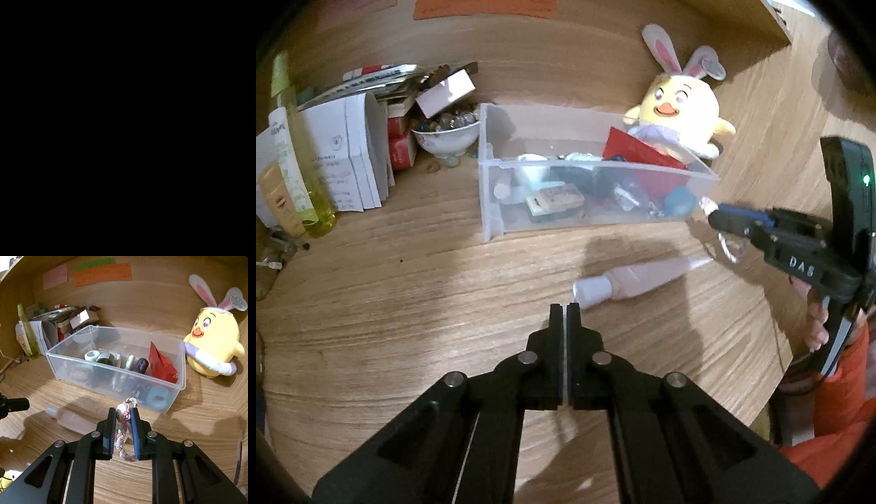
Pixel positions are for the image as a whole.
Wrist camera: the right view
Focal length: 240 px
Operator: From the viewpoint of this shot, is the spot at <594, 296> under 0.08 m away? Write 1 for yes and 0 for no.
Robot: 0
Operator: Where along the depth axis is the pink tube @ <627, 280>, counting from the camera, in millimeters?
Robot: 191
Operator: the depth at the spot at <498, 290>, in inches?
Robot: 6.9
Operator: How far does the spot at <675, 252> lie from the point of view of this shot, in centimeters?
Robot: 23.8
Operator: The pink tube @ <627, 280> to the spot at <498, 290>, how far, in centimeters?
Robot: 10.4
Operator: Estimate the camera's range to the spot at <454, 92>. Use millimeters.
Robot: 224
